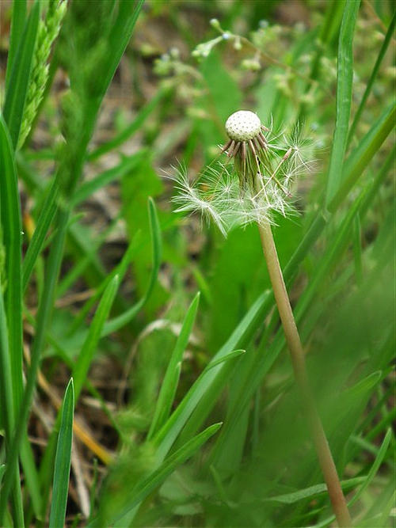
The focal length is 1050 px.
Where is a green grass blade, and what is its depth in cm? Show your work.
Location: (207, 381)
Edges: (158, 457), (264, 294)
Size in the image = √((264 − 158)² + (457 − 294)²) = 194 px
Actual size ≈ 6.0 cm
Distance from the camera = focal length × actual size ÷ size in the image = 1050 × 6.0 ÷ 194 = 32.5 cm
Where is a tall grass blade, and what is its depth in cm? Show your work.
Location: (173, 371)
Edges: (149, 438), (198, 292)
Size in the image = √((198 − 149)² + (438 − 292)²) = 154 px
Actual size ≈ 4.8 cm
Distance from the camera = focal length × actual size ÷ size in the image = 1050 × 4.8 ÷ 154 = 32.7 cm
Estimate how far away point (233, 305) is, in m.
0.430
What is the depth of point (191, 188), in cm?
30.4
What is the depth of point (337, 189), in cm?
30.4
